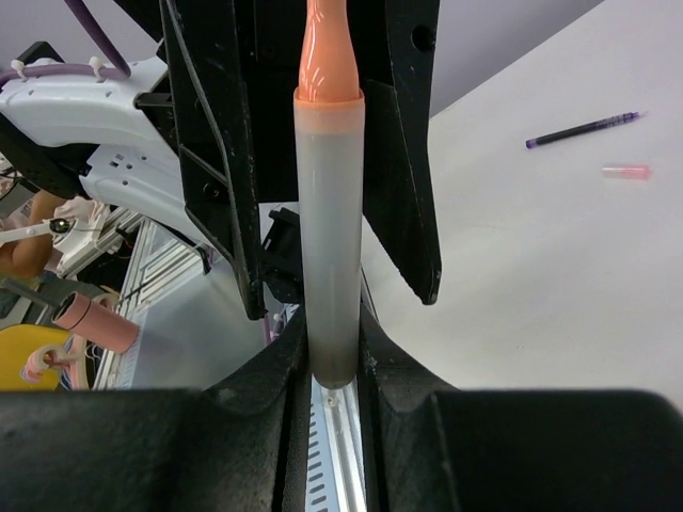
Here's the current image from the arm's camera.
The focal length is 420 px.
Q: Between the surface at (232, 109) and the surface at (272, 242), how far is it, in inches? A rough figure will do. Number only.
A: 13
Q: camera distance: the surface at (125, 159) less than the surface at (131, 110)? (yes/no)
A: no
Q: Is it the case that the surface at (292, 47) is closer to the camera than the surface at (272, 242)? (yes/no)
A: yes
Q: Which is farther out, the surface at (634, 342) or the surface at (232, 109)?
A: surface at (634, 342)
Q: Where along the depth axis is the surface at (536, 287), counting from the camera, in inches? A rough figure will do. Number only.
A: 16
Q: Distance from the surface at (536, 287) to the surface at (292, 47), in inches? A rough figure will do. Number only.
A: 14
